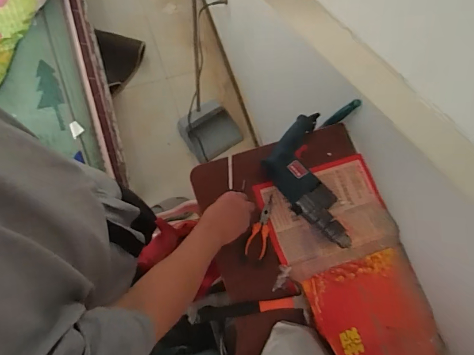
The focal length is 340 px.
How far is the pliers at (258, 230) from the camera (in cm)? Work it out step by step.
Opposite edges: (271, 194), (259, 259)
Physical size across the line of sight: about 14.5 cm
Size in the image = sqrt((271 - 259)^2 + (259 - 194)^2) = 66 px
Distance = focal length * physical size / size in the image = 340 * 14.5 / 66 = 74.7 cm
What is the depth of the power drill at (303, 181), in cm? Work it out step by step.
Opposite edges: (305, 114), (338, 246)
Physical size across the line of sight: about 30.3 cm
Size in the image = sqrt((338 - 305)^2 + (246 - 114)^2) = 136 px
Distance = focal length * physical size / size in the image = 340 * 30.3 / 136 = 75.8 cm
